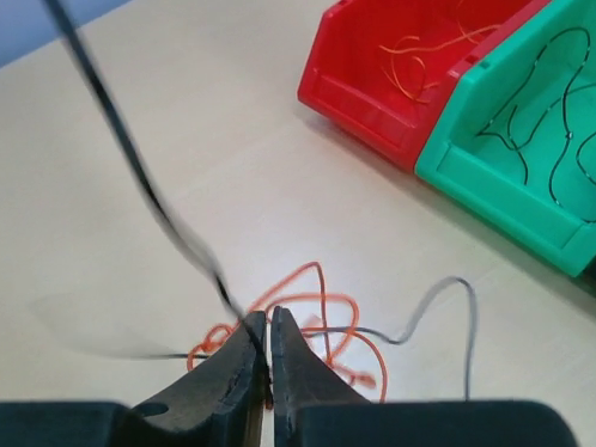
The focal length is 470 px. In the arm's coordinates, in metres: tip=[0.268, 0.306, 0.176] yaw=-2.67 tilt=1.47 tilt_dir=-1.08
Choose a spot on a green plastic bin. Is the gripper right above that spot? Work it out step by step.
Green plastic bin: at (548, 141)
Going straight down, the gripper lands at: (321, 435)
Gap right in the picture ~ 0.178 m
Gap up in the picture ~ 0.193 m
Picture right, in the arm's axes = (cos(yaw), sin(yaw)) = (cos(-2.67), sin(-2.67)) = (-0.891, -0.454)
Picture up, in the arm's axes = (-sin(yaw), cos(yaw)) = (0.454, -0.891)
Move = gap right * picture right + gap up * picture up = 0.178 * (-0.891, -0.454) + 0.193 * (0.454, -0.891) = (-0.071, -0.253) m
New position = tip + move = (0.268, 0.306) + (-0.071, -0.253) = (0.197, 0.053) m
Length of the move = sqrt((-0.071)**2 + (-0.253)**2) = 0.263 m
Lined up (within 0.02 m)? 0.263 >= 0.02, so no
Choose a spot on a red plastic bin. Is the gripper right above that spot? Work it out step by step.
Red plastic bin: at (433, 5)
Going straight down, the gripper lands at: (321, 435)
Gap right in the picture ~ 0.119 m
Gap up in the picture ~ 0.338 m
Picture right, in the arm's axes = (cos(yaw), sin(yaw)) = (cos(-2.67), sin(-2.67)) = (-0.891, -0.454)
Picture up, in the arm's axes = (-sin(yaw), cos(yaw)) = (0.454, -0.891)
Move = gap right * picture right + gap up * picture up = 0.119 * (-0.891, -0.454) + 0.338 * (0.454, -0.891) = (0.047, -0.355) m
New position = tip + move = (0.268, 0.306) + (0.047, -0.355) = (0.315, -0.049) m
Length of the move = sqrt(0.047**2 + (-0.355)**2) = 0.358 m
Lined up (within 0.02 m)? 0.358 >= 0.02, so no
